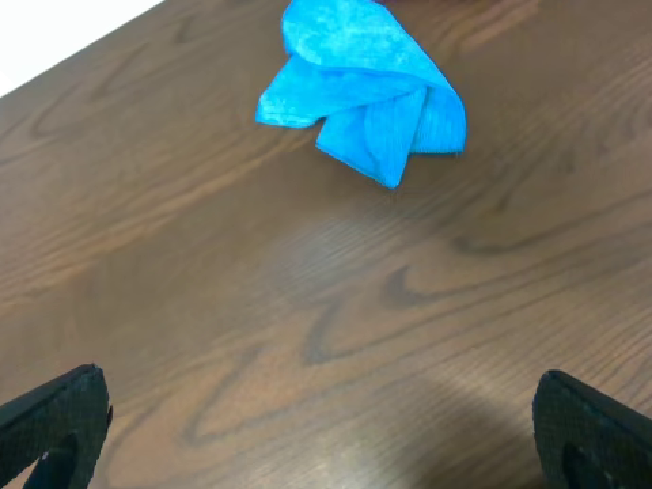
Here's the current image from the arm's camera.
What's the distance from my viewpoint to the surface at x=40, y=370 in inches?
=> 18.2
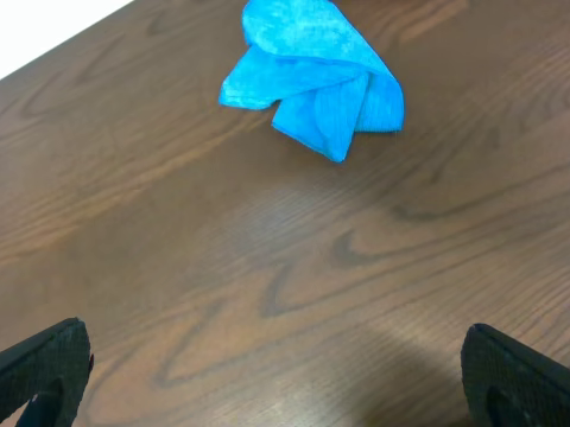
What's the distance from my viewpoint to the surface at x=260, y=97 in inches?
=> 19.2
